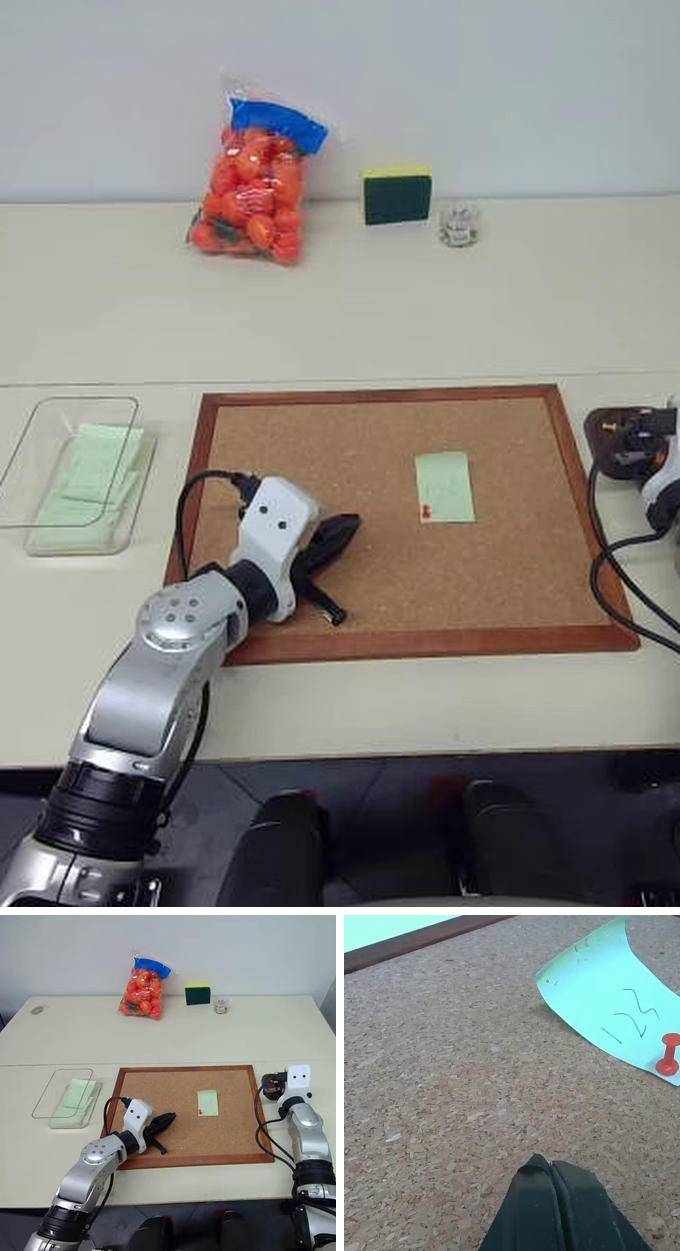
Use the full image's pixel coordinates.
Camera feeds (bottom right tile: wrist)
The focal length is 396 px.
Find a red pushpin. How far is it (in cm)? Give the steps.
Position in the image: (667, 1056)
Endpoints: (665, 1075), (675, 1033)
Apparent span = √((675 − 665)² + (1075 − 1033)²) = 43 px
Actual span ≈ 1.5 cm
Depth = focal length × actual span / apparent span = 396 × 1.5 / 43 = 13.8 cm
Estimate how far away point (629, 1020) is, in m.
0.160
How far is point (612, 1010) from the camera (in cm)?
16.4
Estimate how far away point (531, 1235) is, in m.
0.066
